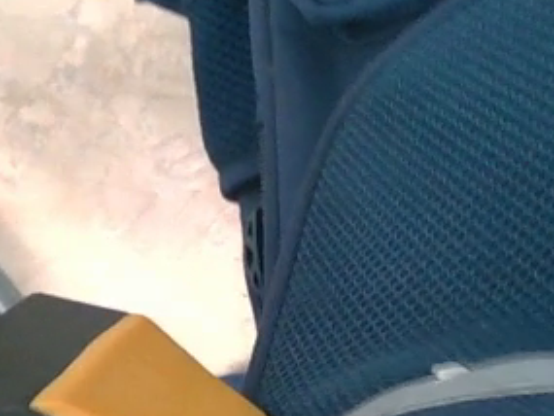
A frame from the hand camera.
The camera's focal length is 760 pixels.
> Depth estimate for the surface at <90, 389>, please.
About 11.4 cm from the camera.
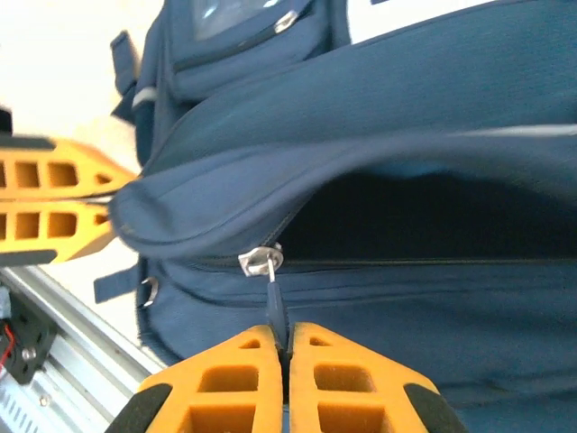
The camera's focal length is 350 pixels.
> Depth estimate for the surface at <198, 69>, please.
About 25.8 cm from the camera.
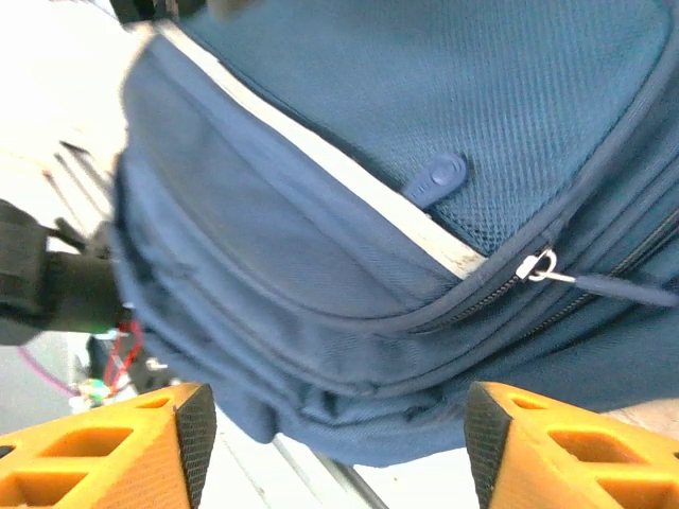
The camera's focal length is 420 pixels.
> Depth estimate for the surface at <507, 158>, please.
About 13.1 cm from the camera.
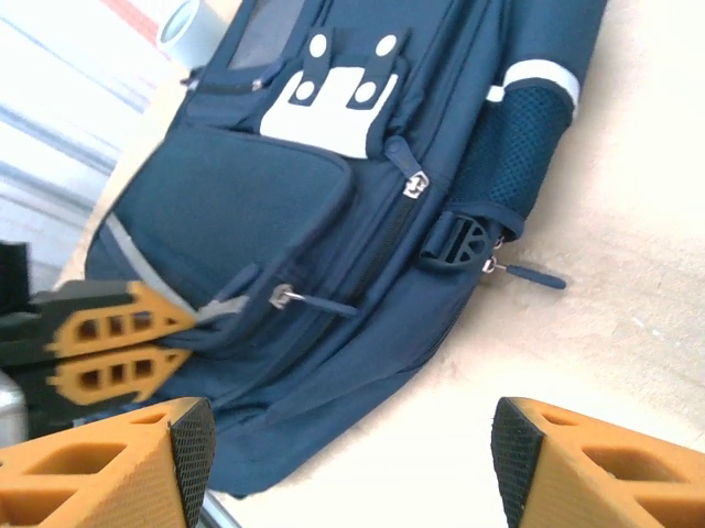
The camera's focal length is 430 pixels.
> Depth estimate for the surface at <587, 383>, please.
About 21.1 cm from the camera.
